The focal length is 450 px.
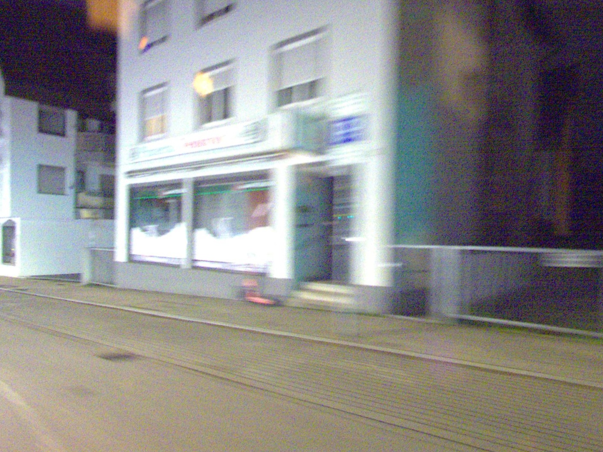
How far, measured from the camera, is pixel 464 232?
39.0 ft

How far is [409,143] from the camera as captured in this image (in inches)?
372

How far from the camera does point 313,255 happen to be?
10951 mm

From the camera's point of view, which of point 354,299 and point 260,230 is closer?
point 354,299

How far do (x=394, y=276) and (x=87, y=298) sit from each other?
915 centimetres

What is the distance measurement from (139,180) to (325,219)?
6.88 m

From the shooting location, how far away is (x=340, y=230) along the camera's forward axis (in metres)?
11.0

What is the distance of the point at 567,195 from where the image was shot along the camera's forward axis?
34.2 meters

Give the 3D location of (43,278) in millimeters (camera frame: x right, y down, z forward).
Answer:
(-12796, 2521, 22376)

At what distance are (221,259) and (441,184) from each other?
236 inches

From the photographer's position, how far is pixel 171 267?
13730 millimetres

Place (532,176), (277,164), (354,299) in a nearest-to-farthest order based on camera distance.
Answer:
(354,299)
(277,164)
(532,176)

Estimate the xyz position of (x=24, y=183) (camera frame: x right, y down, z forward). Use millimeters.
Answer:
(-13099, -1939, 21497)

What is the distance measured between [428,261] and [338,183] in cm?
288

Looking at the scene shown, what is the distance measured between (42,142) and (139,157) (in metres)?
10.9

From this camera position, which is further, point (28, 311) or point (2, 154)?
point (2, 154)

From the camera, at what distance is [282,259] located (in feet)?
34.3

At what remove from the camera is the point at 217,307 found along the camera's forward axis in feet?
34.8

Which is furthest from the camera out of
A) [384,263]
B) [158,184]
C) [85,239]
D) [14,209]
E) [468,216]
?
[85,239]

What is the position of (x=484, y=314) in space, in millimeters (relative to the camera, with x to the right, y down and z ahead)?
(3645, 1713, 8799)

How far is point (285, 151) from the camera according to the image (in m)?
10.3

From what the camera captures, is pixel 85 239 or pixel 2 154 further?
pixel 85 239

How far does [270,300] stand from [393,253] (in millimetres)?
3042
